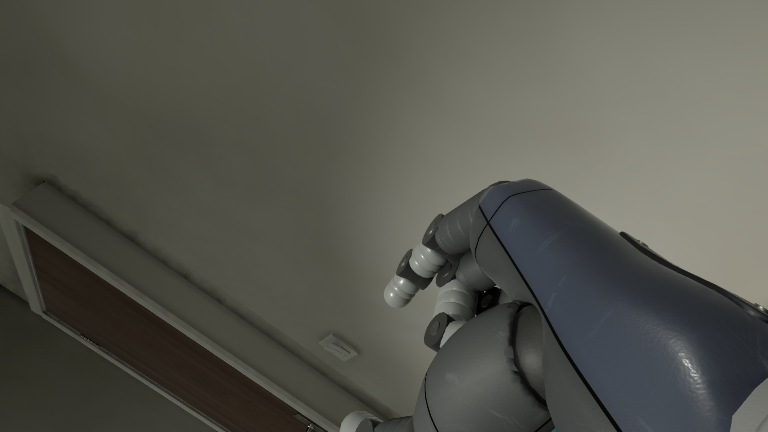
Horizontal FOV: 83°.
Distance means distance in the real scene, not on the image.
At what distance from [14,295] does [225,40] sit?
236.6cm

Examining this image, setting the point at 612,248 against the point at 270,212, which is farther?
the point at 270,212

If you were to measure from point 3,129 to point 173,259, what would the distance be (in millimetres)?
506

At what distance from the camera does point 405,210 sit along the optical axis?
2.289 feet

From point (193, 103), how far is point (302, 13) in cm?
29.7

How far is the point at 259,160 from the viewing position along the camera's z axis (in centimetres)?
75.9

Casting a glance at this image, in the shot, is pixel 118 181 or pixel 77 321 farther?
pixel 77 321

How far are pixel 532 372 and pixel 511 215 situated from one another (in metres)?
0.043

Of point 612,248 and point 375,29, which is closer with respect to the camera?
point 612,248

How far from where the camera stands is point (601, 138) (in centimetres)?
49.6

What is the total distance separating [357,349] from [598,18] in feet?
2.944

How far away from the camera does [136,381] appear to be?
89.31 inches

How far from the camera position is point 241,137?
0.738 metres

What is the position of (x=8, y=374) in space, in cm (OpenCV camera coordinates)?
(-177.0, 74.7, 203.4)

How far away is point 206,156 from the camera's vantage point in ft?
2.663

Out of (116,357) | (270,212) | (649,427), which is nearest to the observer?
(649,427)

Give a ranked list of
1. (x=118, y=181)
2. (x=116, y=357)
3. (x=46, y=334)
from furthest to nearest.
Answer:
(x=46, y=334), (x=116, y=357), (x=118, y=181)

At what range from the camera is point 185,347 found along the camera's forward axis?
1295 mm

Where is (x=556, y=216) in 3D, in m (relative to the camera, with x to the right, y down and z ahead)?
(0.044, 0.000, 0.110)

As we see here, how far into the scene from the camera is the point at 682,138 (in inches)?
18.18

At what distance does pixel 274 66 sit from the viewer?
612 millimetres

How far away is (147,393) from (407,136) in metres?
2.344

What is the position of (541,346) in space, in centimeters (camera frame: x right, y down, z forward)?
(3.3, 2.7, 8.9)
